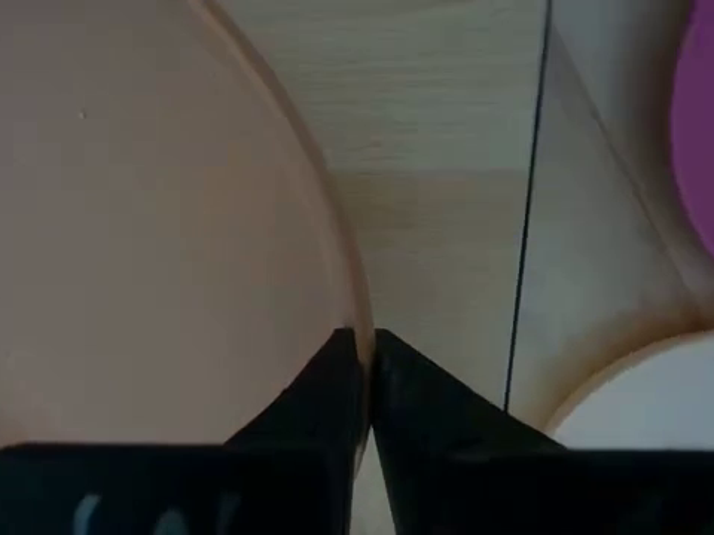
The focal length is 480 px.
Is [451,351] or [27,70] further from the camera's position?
[451,351]

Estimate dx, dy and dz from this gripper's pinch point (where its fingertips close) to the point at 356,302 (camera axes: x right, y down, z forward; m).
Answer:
(-0.003, -0.012, 0.004)

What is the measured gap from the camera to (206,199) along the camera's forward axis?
0.117 m

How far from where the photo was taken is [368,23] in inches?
6.61

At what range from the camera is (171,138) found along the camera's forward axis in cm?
11.3

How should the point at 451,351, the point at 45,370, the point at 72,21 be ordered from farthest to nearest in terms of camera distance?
the point at 451,351, the point at 45,370, the point at 72,21

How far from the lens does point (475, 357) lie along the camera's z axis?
0.662ft

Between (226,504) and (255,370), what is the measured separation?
0.099 m

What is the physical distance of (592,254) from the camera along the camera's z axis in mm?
226

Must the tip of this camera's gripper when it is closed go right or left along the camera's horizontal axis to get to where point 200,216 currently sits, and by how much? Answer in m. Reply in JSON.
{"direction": "left", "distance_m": 0.043}

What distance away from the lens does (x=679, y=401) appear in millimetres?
241

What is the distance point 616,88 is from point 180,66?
18.3cm

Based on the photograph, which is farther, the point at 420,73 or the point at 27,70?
the point at 420,73

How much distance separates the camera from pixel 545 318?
0.234 metres

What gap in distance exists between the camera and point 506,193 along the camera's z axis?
184mm

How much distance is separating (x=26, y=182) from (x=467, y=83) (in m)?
0.144

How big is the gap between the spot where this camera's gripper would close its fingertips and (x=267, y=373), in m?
0.035

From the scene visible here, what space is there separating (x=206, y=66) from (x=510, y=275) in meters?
0.137

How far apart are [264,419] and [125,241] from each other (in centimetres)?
8.5

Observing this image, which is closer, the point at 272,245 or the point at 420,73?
the point at 272,245

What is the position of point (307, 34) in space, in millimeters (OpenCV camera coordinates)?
(-18, -82, 169)

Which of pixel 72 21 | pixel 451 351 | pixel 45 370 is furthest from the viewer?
pixel 451 351

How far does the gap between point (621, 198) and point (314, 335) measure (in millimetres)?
168

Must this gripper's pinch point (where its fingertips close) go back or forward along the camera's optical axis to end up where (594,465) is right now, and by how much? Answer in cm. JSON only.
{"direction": "back", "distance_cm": 7.4}

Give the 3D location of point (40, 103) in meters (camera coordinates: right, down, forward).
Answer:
(-0.080, -0.042, 0.116)

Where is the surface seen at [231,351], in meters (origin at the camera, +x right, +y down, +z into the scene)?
(-0.035, 0.023, 0.131)

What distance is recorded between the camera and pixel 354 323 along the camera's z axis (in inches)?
4.40
